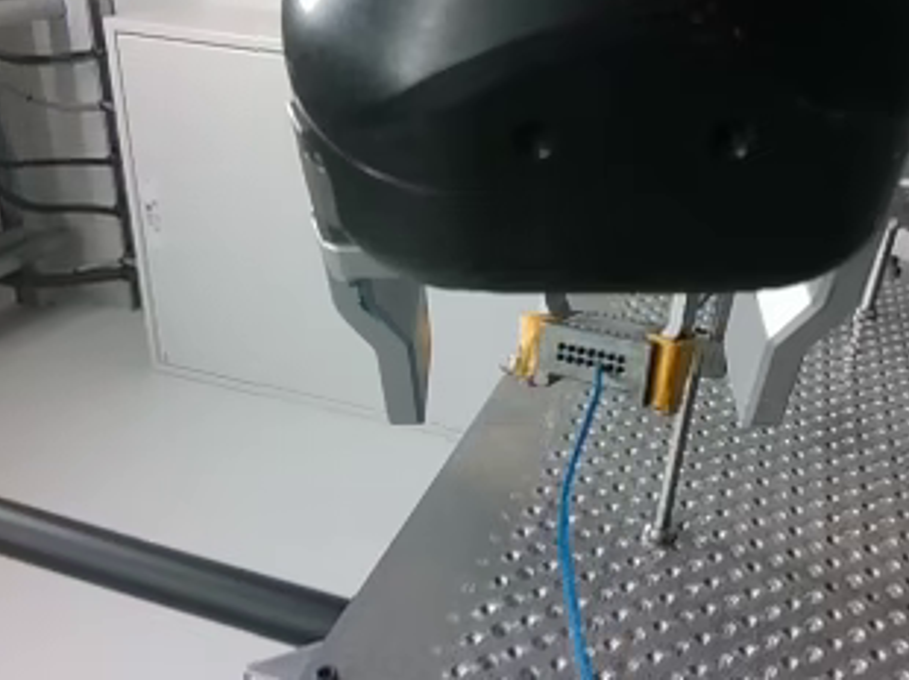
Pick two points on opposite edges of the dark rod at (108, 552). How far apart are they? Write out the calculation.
Actual span ≈ 2.7 cm
Opposite edges: (99, 585), (114, 534)
Span in the image = sqrt((114 - 99)^2 + (585 - 534)^2) = 53 px
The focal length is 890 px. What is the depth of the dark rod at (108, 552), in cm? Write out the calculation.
Depth = focal length * actual span / span in the image = 890 * 2.7 / 53 = 45.3 cm
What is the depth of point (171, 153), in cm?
168.1
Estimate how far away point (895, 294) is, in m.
0.82
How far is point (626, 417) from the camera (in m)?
0.59
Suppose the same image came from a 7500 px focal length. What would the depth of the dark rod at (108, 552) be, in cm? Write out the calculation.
Depth = focal length * actual span / span in the image = 7500 * 2.7 / 53 = 382.1 cm
